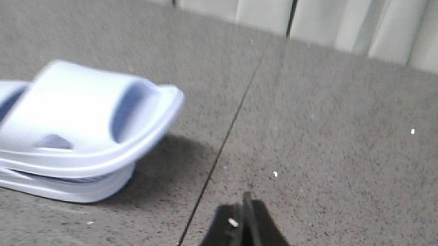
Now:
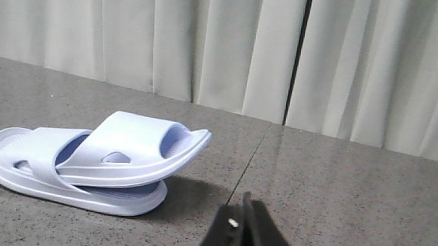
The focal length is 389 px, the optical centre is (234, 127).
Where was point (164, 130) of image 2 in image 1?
[118, 93]
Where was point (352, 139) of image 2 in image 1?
[371, 54]
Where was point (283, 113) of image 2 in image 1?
[287, 18]
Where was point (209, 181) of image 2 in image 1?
[191, 136]
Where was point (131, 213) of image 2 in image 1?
[88, 200]
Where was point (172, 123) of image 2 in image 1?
[130, 80]
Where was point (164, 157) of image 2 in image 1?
[118, 140]
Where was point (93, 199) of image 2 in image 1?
[37, 185]
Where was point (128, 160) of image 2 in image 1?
[71, 145]
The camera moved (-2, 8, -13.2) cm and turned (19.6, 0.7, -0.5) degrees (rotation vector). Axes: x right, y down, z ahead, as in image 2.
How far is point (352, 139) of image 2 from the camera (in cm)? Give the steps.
Same point in image 1: (371, 54)
Lens distortion: small
Without the rotation = (371, 54) rotated by (-19.6, -0.7, 0.5) degrees = (365, 190)
Shift in y = 190 - 139 = 51 px
Pixels from centre = 190 - 127 = 63 px
Depth = (focal length * move down - pixels from centre * move ahead) / shift = (389 * 8 - 63 * (-13.2)) / 51 = (3112 - (-831.6)) / 51 = 3943.6 / 51 = 77.3 cm
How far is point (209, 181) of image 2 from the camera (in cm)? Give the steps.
Same point in image 1: (191, 136)
Lens distortion: small
Without the rotation = (191, 136) rotated by (-19.6, -0.7, 0.5) degrees = (182, 275)
Shift in y = 275 - 181 = 94 px
Pixels from centre = 275 - 127 = 148 px
Depth = (focal length * move down - pixels from centre * move ahead) / shift = (389 * 8 - 148 * (-13.2)) / 94 = (3112 - (-1953.6)) / 94 = 5065.6 / 94 = 53.9 cm
